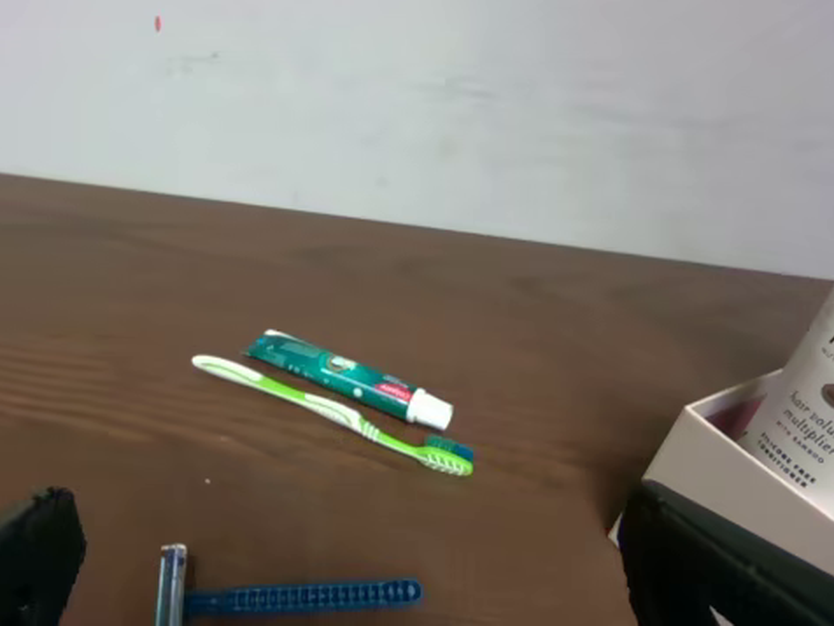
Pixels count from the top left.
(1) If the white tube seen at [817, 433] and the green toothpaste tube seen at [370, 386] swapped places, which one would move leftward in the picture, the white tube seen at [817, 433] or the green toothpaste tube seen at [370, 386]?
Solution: the white tube
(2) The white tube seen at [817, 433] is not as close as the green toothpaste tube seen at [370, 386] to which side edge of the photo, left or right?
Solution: left
